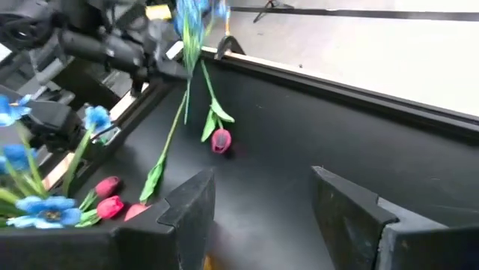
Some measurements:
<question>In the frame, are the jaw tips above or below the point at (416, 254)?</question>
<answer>In the frame, the jaw tips are above the point at (416, 254).</answer>
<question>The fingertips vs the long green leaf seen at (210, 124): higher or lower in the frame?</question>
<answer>In the frame, the fingertips appear lower than the long green leaf seen at (210, 124).</answer>
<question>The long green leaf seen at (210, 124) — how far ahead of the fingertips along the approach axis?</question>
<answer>Around 362 millimetres to go.</answer>
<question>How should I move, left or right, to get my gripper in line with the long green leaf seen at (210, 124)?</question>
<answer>Looks like left.</answer>
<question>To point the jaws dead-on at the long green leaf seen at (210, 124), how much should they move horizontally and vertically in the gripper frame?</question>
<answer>It's 78 millimetres left and 94 millimetres down.</answer>
